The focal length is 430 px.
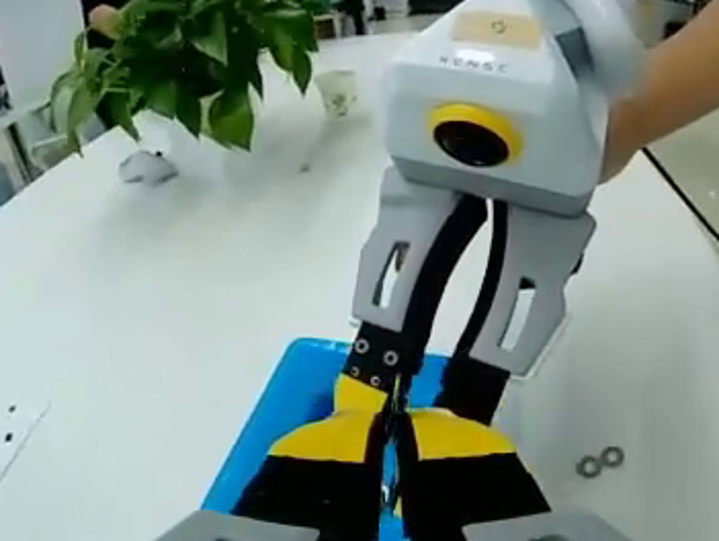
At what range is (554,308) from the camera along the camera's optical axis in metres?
0.14

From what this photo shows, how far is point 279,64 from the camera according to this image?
1.654 feet

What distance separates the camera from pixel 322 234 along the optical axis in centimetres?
45.2

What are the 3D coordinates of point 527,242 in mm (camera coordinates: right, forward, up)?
(61, 150, 9)

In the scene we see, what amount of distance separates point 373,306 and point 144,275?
1.182ft

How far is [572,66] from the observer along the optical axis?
10.7 centimetres

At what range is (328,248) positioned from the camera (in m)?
0.43

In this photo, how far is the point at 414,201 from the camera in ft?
0.55

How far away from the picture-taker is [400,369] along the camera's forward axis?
0.516 feet

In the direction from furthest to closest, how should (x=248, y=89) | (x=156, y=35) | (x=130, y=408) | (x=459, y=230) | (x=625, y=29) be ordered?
(x=248, y=89)
(x=156, y=35)
(x=130, y=408)
(x=459, y=230)
(x=625, y=29)

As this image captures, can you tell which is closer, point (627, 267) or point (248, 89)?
point (627, 267)

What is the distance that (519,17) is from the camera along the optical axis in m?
0.10

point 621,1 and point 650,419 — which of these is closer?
point 621,1

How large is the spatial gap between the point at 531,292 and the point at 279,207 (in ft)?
1.31

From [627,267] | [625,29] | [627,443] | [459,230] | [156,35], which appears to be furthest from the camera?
[156,35]

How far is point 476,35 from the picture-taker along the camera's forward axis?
104mm

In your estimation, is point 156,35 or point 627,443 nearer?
point 627,443

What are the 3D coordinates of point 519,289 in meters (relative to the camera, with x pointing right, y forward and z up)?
(0.057, 0.149, -0.008)

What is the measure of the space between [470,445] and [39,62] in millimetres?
3618

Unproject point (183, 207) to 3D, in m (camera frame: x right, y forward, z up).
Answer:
(-0.239, 0.548, 0.079)

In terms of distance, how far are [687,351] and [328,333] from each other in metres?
0.28

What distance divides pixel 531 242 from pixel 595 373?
0.17 m

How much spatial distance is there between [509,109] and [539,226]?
0.198 feet
